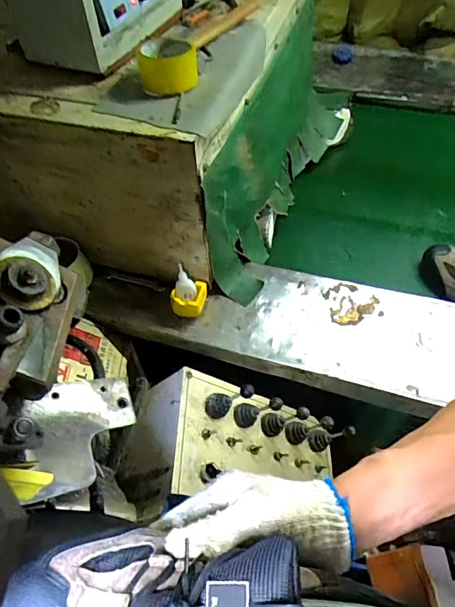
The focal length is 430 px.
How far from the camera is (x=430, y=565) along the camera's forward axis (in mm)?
338

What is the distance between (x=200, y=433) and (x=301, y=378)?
0.26 m

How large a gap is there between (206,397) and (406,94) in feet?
3.70

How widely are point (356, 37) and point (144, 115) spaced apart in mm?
1579

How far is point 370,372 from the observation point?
79.1cm

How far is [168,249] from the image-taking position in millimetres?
840

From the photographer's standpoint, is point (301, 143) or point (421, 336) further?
point (301, 143)

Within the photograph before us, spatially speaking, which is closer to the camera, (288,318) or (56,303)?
(56,303)

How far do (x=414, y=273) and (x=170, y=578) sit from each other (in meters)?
0.94

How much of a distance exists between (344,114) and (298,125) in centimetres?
20.1

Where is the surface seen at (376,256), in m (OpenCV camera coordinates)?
(0.355, -0.110, 1.041)

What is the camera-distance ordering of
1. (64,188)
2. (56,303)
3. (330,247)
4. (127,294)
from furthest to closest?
(330,247) → (127,294) → (64,188) → (56,303)

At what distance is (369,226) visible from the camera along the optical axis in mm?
1052

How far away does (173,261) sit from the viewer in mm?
869

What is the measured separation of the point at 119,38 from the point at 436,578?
86.8cm

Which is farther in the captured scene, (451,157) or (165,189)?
(451,157)

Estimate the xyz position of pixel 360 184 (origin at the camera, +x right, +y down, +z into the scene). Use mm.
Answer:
(362, -322, 1208)

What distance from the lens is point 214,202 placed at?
2.520 ft

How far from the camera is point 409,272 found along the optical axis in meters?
1.03

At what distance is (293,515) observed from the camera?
0.955 ft

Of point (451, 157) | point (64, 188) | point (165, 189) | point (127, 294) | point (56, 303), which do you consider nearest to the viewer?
point (56, 303)

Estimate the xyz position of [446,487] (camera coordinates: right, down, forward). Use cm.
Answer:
(16.5, 13.9, 32.1)

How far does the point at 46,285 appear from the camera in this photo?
28.7 cm
